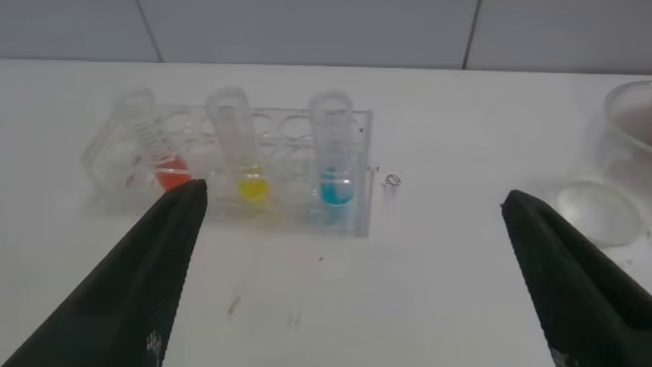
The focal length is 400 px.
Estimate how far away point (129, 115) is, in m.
0.288
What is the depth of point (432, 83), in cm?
47.4
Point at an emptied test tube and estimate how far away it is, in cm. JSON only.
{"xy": [229, 110], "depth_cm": 29.1}
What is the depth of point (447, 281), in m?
0.319
